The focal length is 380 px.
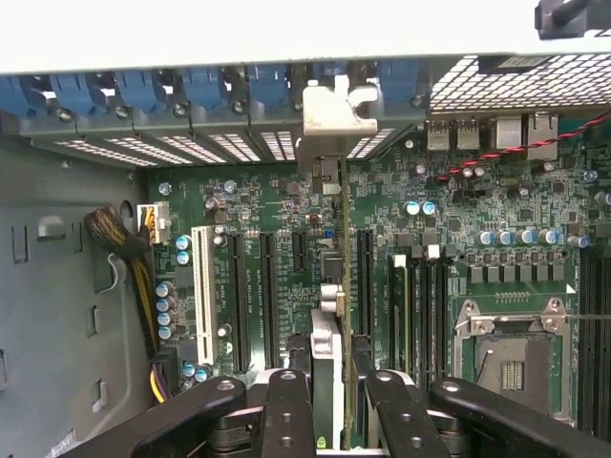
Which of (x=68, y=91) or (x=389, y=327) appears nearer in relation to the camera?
(x=68, y=91)

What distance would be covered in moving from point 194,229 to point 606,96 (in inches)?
8.99

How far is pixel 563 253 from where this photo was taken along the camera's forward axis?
239 millimetres

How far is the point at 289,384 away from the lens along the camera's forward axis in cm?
10.5

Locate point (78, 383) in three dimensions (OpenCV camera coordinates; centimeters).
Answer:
(-10.4, 6.9, 17.2)

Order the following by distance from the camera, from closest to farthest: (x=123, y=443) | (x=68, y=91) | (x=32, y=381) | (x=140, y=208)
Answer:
(x=123, y=443)
(x=68, y=91)
(x=32, y=381)
(x=140, y=208)

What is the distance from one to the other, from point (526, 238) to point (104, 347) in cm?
25.0

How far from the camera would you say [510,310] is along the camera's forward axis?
9.48 inches

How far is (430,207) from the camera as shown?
231 millimetres

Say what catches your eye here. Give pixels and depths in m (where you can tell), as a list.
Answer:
- motherboard (459,248): 0.239 m
- gpu (327,316)

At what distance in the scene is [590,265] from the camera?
9.36 inches

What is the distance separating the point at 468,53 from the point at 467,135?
144mm

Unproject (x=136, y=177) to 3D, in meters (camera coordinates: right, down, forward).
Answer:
(-0.104, -0.035, 0.234)

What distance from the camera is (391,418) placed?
0.09m

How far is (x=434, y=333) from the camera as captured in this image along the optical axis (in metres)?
0.24

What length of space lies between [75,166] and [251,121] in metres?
0.10

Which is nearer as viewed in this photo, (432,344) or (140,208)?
(140,208)

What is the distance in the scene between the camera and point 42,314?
0.15m
